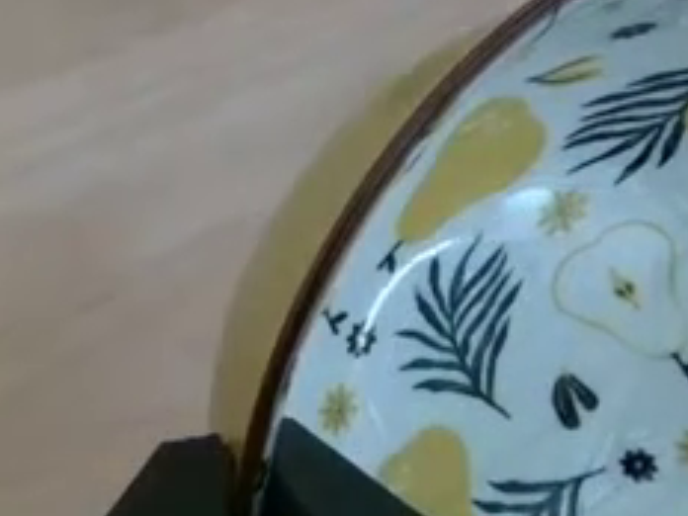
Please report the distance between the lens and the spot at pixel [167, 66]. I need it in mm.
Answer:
~227 mm
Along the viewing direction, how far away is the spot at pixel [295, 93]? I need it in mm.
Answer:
~246 mm
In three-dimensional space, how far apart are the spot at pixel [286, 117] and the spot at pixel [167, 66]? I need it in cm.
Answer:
~3.4 cm
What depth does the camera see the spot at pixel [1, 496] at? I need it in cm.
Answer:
~20.9 cm
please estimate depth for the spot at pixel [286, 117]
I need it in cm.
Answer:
~24.5 cm
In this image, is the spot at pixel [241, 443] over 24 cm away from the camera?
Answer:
no
